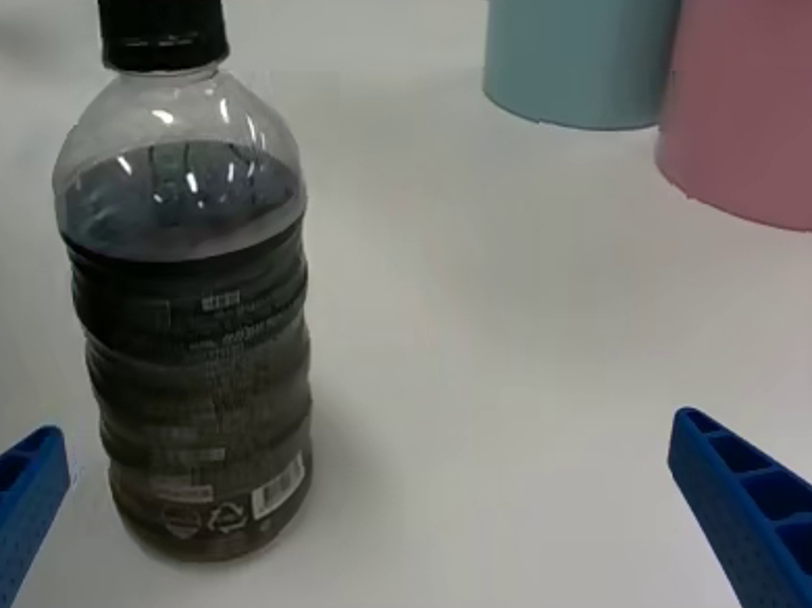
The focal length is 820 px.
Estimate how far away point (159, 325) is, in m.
0.214
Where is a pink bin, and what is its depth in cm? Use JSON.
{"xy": [769, 86], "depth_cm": 43.3}
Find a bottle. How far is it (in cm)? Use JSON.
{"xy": [180, 219], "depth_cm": 20.2}
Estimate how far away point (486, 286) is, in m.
0.405
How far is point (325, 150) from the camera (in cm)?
53.5
